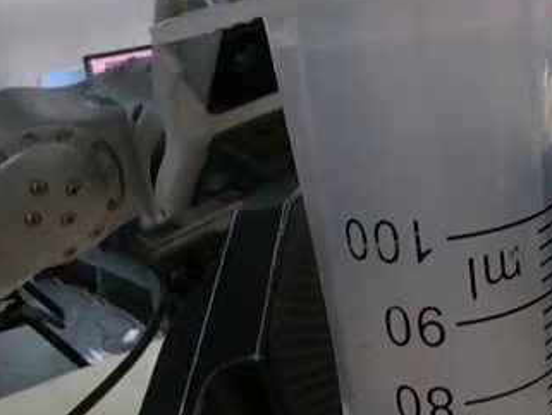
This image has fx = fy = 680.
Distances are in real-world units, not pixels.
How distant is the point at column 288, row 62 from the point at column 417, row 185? around 2.1 centimetres
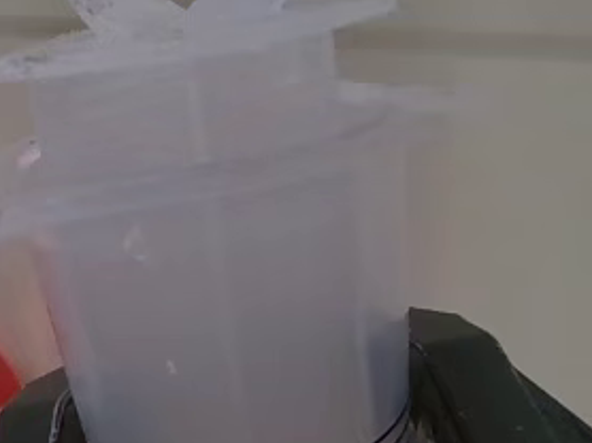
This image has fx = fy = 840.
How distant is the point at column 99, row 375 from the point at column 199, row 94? around 2.5 centimetres
